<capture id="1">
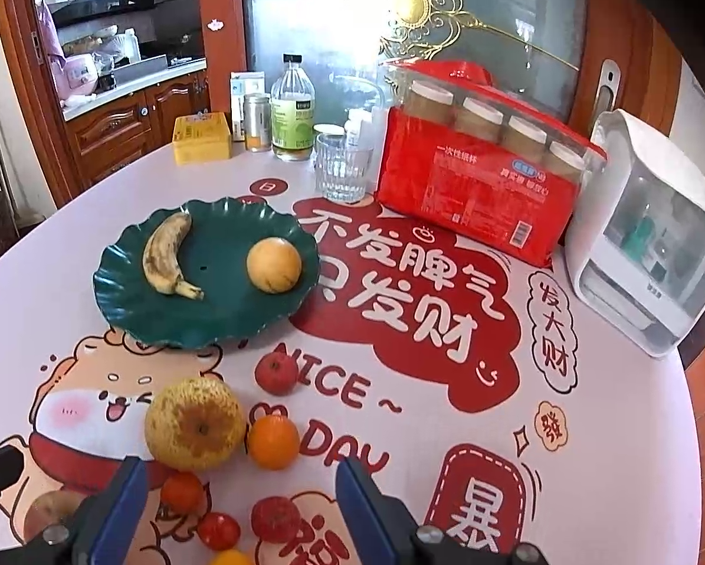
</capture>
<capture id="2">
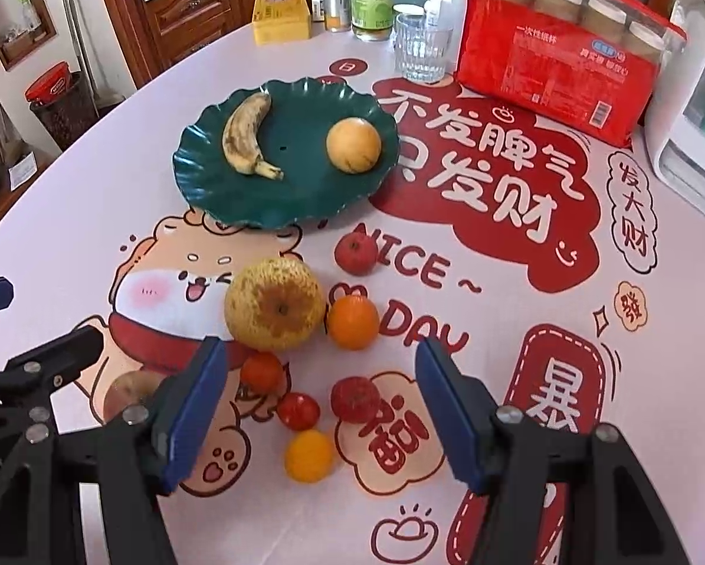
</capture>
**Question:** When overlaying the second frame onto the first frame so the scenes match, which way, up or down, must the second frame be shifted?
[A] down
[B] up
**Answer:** [A] down

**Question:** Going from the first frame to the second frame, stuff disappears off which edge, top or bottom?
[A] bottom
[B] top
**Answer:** [B] top

